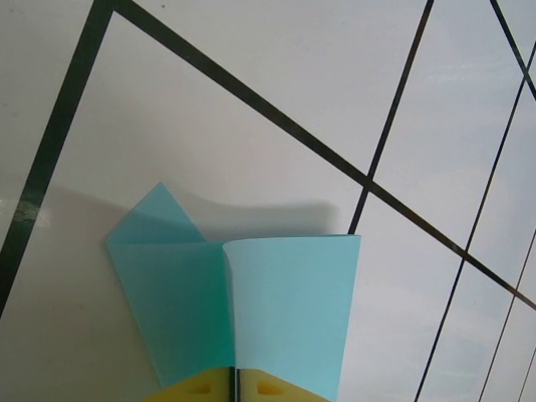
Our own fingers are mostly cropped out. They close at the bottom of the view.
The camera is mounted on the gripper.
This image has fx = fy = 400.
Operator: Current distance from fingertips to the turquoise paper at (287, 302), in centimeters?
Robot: 3.3 cm
